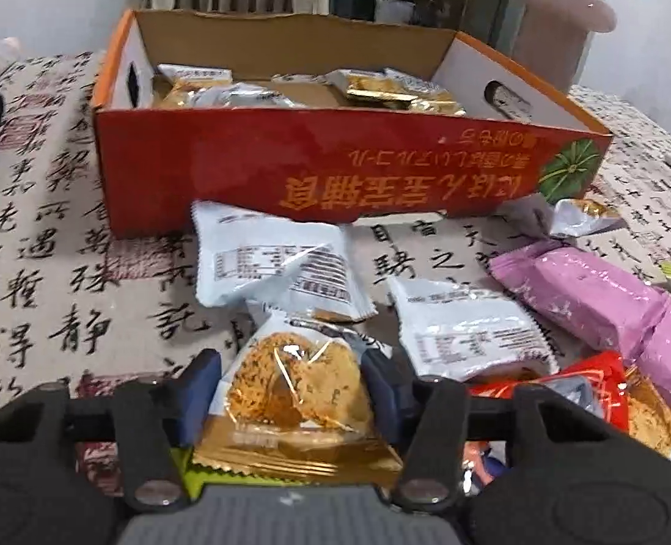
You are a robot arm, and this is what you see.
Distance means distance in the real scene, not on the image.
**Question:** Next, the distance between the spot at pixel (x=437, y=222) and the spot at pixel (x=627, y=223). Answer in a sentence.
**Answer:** The straight-line distance between the spot at pixel (x=437, y=222) and the spot at pixel (x=627, y=223) is 19.4cm.

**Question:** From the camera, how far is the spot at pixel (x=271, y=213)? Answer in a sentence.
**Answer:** The estimated depth of the spot at pixel (x=271, y=213) from the camera is 22.8cm.

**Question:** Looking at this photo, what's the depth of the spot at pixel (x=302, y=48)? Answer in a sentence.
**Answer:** The estimated depth of the spot at pixel (x=302, y=48) from the camera is 37.8cm.

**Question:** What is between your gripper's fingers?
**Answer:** A packaged snack in a clear and gold wrapper

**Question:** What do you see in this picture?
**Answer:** My gripper is around a clear and gold packet of round baked snacks, with other wrapped snacks scattered around it and an open red box behind them.

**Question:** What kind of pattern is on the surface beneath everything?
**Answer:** Black Chinese characters with reddish seal-like prints

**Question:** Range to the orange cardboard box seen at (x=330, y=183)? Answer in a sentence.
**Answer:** The camera is separated from the orange cardboard box seen at (x=330, y=183) by 22.5cm.

